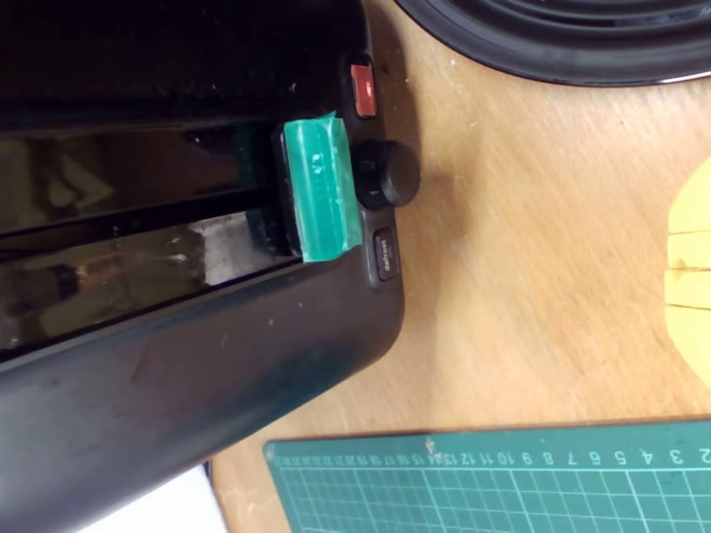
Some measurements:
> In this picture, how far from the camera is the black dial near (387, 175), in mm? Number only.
262
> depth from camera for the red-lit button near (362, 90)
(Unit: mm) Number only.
273
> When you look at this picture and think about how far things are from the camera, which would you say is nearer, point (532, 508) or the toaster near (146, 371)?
toaster near (146, 371)
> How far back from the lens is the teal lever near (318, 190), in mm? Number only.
235
